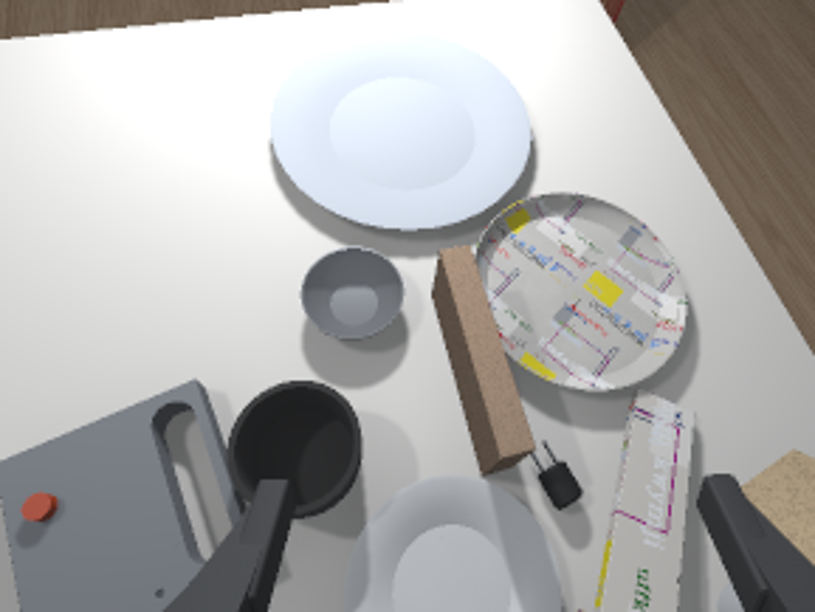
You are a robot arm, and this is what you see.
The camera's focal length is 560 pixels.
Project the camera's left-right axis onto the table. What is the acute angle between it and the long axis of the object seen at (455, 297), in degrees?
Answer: 77
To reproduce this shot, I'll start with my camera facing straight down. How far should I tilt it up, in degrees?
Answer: 24
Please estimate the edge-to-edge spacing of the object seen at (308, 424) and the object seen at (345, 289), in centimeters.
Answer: 4.6
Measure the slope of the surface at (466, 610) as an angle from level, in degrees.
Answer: 0
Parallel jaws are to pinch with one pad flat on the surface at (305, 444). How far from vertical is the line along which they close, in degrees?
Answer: 0
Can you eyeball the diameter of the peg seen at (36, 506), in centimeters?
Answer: 1.6
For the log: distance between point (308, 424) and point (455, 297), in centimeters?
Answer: 14.9
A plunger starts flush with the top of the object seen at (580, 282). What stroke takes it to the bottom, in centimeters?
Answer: 1.6
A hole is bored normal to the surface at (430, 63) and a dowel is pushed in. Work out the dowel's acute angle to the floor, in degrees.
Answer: 73
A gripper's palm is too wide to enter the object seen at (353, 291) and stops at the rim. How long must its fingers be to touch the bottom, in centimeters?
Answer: 2.4
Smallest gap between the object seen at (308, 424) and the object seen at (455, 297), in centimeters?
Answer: 8.1
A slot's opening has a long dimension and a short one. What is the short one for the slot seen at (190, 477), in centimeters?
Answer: 2.9
